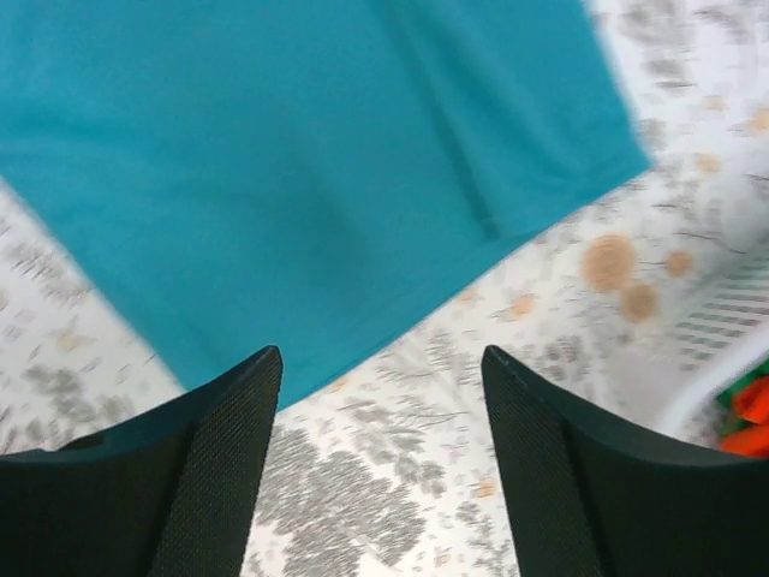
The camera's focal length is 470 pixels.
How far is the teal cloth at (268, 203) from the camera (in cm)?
27.4
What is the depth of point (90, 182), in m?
0.25
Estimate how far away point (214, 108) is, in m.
0.25
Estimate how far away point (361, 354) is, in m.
0.30
